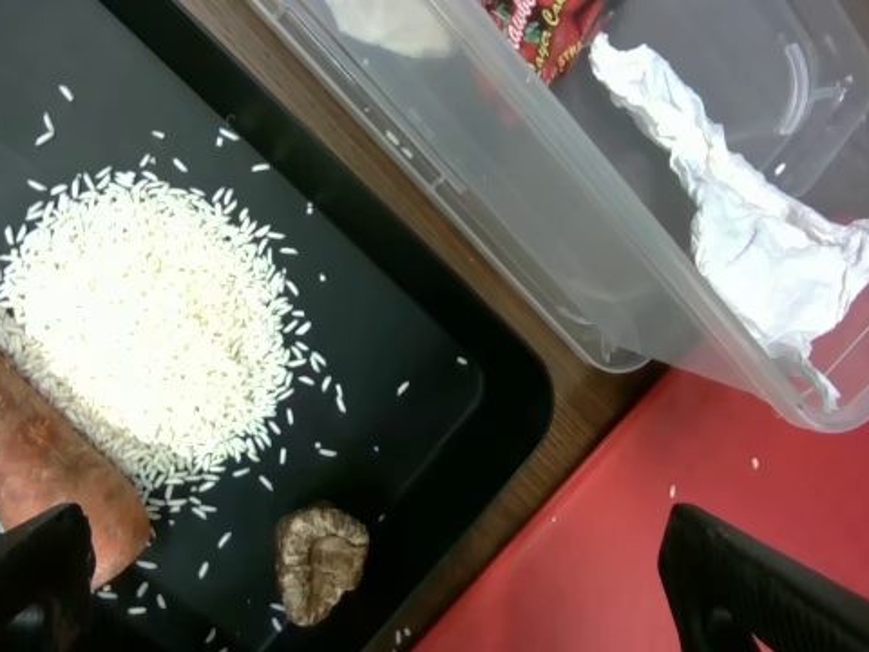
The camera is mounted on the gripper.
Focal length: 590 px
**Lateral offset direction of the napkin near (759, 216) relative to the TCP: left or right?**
Right.

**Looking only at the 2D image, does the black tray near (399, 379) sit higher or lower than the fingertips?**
Higher.

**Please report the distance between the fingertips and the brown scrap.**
13.2 centimetres.

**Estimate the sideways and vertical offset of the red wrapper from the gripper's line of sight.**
Right 6.0 centimetres, then up 7.7 centimetres.

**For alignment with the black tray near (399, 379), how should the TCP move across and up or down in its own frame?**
Right 0.8 centimetres, then down 5.1 centimetres.

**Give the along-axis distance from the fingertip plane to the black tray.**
13.3 centimetres.

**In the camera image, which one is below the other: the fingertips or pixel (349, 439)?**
The fingertips.

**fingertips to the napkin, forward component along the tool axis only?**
12.5 centimetres.

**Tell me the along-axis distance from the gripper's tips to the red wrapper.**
16.9 centimetres.

